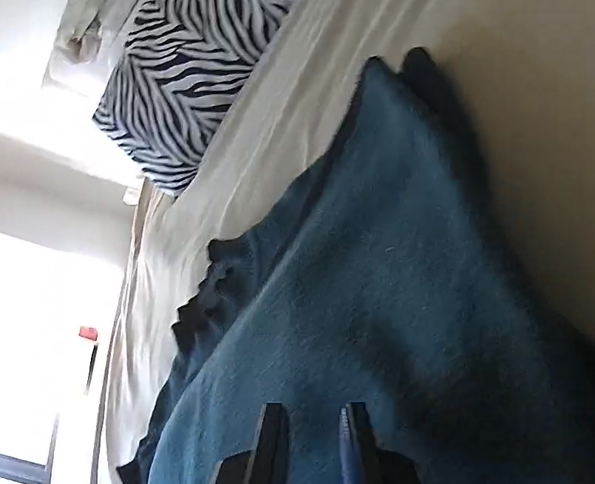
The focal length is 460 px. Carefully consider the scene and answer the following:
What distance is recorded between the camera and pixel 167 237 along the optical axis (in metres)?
0.793

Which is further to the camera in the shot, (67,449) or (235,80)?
(67,449)

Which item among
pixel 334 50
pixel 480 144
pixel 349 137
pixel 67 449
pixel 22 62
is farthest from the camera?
pixel 67 449

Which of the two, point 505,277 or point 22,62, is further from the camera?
point 22,62

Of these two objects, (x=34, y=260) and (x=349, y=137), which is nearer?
(x=349, y=137)

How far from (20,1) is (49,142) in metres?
0.814

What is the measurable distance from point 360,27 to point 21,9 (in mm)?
1992

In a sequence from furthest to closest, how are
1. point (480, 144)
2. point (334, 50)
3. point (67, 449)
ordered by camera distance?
point (67, 449), point (334, 50), point (480, 144)

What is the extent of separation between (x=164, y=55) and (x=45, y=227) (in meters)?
1.935

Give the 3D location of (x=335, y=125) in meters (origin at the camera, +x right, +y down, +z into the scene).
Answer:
(0.025, -0.080, 0.306)

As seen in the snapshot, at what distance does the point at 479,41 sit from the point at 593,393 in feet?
0.545

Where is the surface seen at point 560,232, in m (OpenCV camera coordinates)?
(0.082, -0.005, 0.127)

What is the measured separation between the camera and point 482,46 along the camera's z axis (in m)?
0.188

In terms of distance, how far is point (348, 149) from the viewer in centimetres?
26.0

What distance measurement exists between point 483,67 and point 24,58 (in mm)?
2235

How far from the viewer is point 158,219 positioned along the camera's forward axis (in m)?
0.969

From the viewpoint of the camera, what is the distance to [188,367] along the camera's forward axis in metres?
0.400

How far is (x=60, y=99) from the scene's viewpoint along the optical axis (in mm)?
1947

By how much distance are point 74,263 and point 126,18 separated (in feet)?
5.852

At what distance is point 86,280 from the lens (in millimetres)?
2363

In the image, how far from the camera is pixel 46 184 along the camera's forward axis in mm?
2319

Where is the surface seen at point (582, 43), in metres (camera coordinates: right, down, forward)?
(0.103, -0.077, 0.133)

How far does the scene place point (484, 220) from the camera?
151 millimetres
